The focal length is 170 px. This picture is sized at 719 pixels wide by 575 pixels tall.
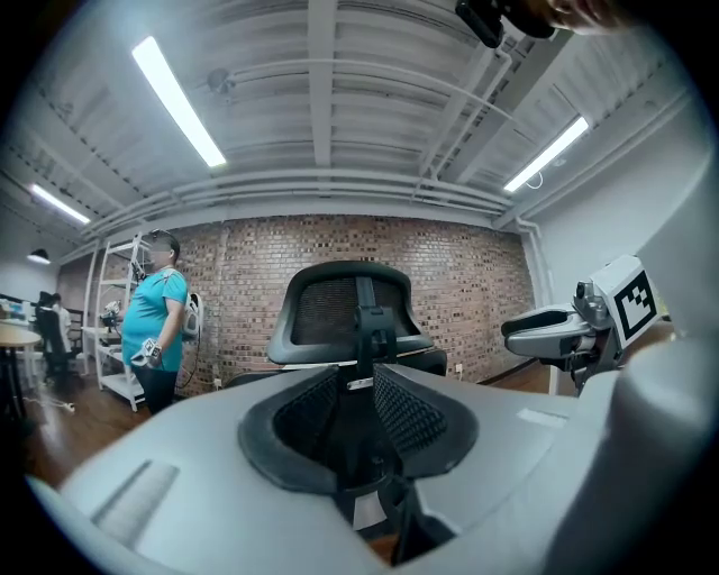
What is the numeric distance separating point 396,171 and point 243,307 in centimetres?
257.3

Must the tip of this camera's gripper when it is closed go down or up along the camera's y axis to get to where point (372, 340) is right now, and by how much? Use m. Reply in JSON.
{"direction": "down", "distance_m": 0.035}

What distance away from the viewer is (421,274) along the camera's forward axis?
202.3cm

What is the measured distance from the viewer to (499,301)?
2.114 m

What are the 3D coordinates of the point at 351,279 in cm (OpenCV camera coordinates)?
(-1.8, -1.0, 32.5)

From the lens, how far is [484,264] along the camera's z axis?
221.3cm

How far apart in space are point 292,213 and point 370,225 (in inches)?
39.18

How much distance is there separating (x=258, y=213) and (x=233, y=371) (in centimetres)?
191.9

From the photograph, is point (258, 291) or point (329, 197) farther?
point (329, 197)

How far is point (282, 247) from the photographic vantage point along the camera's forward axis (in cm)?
186.4

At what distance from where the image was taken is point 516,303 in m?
2.160

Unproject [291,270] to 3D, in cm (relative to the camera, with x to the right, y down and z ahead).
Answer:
(-77.5, -16.2, 182.4)

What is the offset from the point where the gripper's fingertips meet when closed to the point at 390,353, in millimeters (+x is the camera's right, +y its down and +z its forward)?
(41, 59, 151)

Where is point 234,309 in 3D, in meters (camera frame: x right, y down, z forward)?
(-1.416, 0.282, 1.635)

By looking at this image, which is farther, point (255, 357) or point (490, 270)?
point (490, 270)

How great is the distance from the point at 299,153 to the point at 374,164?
37.60 inches

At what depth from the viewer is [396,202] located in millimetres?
2202

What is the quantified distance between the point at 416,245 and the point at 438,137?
4.208 feet

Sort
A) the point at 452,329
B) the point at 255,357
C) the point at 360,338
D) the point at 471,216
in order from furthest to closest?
the point at 471,216
the point at 452,329
the point at 255,357
the point at 360,338

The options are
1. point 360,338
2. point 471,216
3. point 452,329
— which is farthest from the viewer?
point 471,216

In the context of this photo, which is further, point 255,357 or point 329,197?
point 329,197

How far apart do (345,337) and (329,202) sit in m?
2.151

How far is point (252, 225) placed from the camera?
1867 mm

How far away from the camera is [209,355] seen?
147.2 cm

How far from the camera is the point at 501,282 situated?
86.42 inches

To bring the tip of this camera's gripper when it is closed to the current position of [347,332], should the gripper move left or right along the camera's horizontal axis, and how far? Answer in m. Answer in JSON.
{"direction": "left", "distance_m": 0.030}

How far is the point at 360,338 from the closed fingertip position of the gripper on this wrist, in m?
0.147
